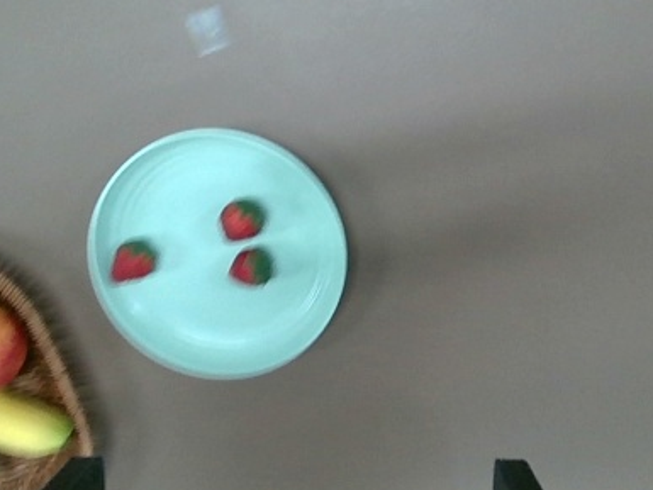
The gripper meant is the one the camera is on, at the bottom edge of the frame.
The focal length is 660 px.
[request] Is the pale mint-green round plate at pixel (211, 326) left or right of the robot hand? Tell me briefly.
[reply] Easy: left.
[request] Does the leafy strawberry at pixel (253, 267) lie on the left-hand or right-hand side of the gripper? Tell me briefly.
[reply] The leafy strawberry at pixel (253, 267)? left.
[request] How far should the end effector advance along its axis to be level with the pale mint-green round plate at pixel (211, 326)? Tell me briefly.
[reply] I'd say 14.6in.
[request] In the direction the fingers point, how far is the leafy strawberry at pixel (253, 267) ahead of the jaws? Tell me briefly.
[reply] Approx. 13.4in.
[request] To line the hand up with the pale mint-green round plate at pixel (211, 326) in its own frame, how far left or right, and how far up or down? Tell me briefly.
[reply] Move 3.9in left and 2.1in down.
